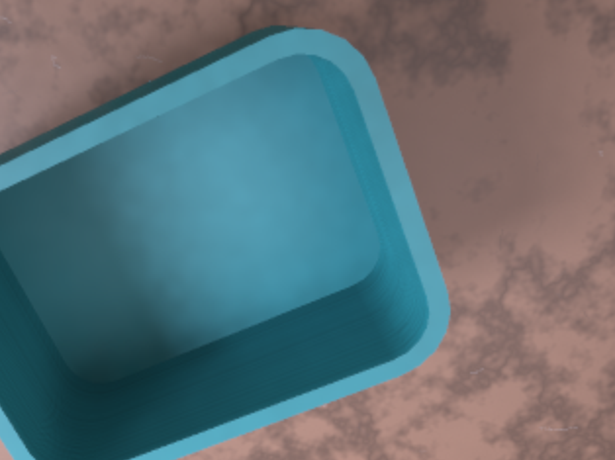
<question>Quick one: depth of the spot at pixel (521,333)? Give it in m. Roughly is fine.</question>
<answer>0.28 meters</answer>
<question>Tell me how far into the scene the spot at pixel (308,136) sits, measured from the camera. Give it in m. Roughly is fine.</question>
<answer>0.25 meters</answer>
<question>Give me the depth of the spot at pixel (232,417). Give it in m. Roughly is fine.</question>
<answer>0.21 meters</answer>
